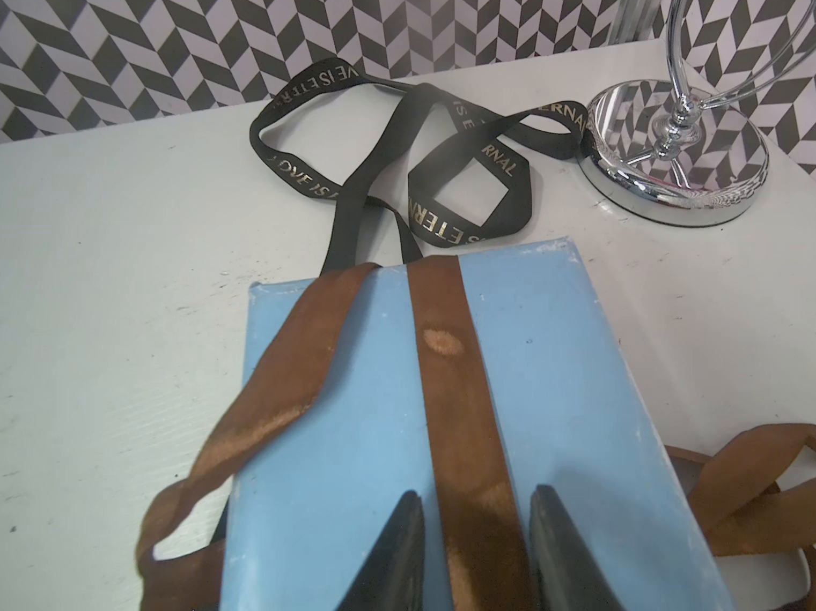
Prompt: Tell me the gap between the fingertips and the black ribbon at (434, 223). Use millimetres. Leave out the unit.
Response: 190

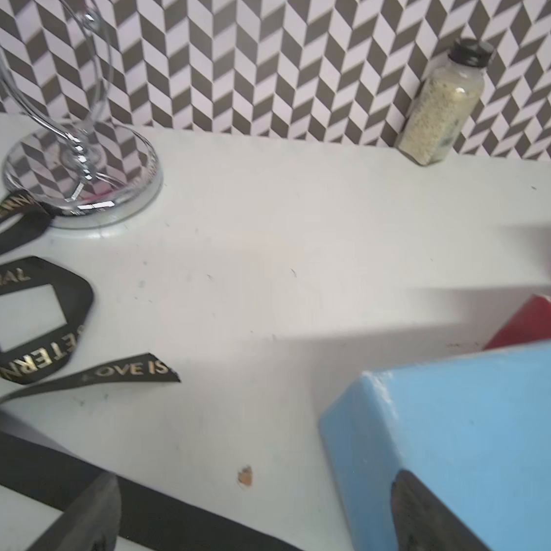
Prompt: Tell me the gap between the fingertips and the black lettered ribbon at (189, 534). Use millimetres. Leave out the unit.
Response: 120

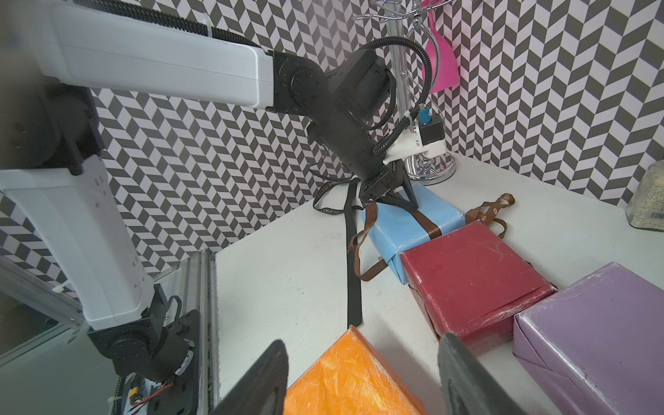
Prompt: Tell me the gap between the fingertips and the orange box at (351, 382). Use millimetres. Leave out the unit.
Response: 181

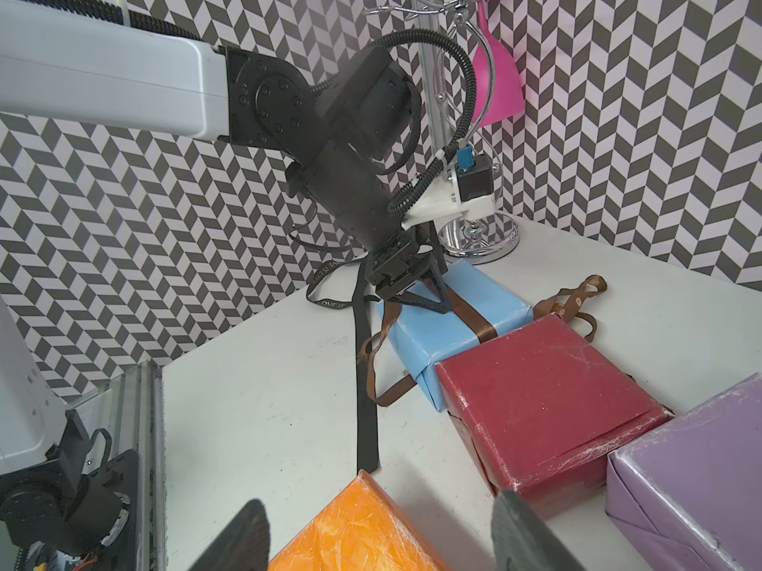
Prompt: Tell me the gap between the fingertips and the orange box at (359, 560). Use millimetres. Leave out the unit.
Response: 172

